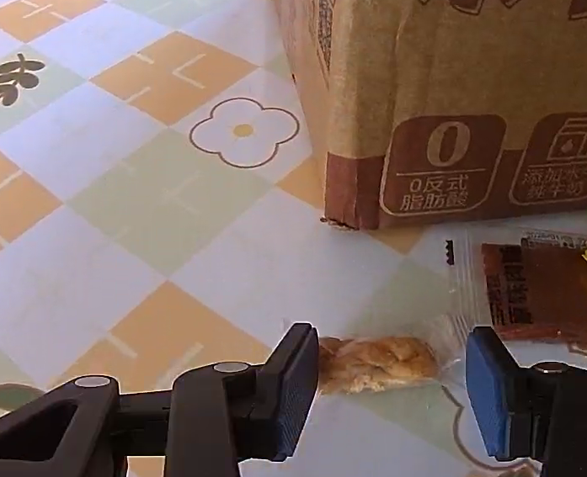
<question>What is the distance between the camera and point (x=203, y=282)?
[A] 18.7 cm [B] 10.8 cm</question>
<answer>[A] 18.7 cm</answer>
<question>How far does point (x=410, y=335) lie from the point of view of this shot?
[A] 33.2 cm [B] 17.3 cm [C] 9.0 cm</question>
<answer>[B] 17.3 cm</answer>
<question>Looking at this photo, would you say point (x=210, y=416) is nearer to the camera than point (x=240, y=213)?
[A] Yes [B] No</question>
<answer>[A] Yes</answer>
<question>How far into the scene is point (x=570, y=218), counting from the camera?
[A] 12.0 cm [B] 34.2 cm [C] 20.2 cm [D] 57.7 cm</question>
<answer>[C] 20.2 cm</answer>
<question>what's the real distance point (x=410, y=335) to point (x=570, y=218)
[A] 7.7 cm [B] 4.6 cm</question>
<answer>[A] 7.7 cm</answer>
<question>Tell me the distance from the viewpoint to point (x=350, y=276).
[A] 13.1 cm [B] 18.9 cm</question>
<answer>[B] 18.9 cm</answer>
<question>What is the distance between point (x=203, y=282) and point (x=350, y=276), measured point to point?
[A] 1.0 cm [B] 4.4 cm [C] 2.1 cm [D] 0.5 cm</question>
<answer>[B] 4.4 cm</answer>
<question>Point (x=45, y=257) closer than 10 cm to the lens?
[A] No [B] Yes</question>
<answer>[A] No</answer>
